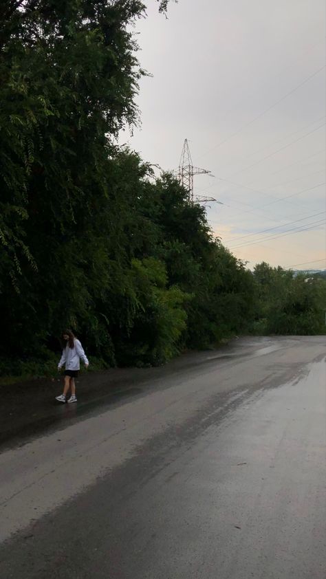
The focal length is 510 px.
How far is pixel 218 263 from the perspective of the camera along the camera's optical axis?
3394 centimetres

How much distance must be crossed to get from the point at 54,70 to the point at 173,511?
8.51 metres

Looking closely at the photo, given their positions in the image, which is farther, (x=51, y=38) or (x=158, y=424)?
(x=51, y=38)

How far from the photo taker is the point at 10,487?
17.2ft

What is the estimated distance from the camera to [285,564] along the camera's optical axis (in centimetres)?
372

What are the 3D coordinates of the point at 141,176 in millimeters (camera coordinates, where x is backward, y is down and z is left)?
(-19516, -4368, 836)

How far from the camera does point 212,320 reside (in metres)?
31.8

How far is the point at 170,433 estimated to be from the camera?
7.67 meters

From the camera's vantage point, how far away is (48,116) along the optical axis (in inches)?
382

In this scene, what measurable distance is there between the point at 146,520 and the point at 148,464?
5.48 feet

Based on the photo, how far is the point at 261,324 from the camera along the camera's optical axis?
5744 centimetres

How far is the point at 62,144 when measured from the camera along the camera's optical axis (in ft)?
33.6

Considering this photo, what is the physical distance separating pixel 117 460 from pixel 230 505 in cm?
186

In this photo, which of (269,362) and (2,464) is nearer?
(2,464)

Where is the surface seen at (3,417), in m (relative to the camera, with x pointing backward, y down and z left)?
(-8.79, 2.23, 2.78)

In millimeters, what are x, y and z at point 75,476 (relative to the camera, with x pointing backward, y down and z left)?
(-5641, 2084, 971)

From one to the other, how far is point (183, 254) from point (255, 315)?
18762 mm

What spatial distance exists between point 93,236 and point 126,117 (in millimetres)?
2994

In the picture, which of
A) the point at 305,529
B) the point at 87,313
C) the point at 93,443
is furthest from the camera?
the point at 87,313

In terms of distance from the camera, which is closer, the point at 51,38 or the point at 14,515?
the point at 14,515

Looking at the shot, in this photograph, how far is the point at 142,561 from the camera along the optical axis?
3709mm

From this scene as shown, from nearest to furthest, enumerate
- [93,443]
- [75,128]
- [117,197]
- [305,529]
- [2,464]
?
1. [305,529]
2. [2,464]
3. [93,443]
4. [75,128]
5. [117,197]

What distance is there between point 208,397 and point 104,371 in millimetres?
6277
